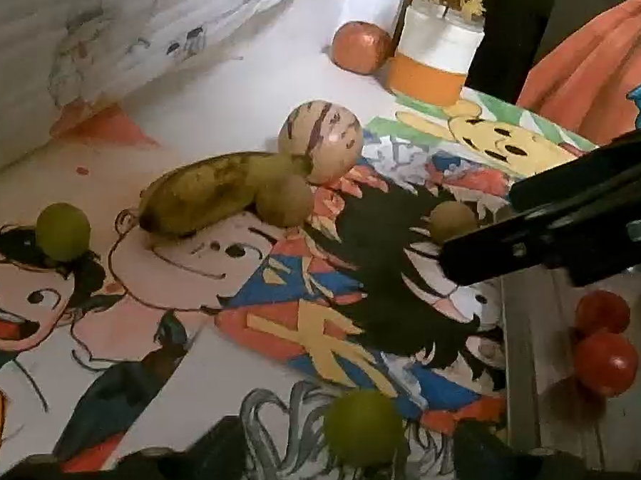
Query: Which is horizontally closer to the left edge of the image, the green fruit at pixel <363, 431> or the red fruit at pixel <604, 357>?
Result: The green fruit
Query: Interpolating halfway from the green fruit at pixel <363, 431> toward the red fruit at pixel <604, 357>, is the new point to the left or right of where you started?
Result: Right
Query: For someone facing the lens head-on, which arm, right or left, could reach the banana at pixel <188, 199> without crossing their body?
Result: Right
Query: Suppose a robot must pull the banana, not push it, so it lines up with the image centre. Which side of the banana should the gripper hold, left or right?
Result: Right
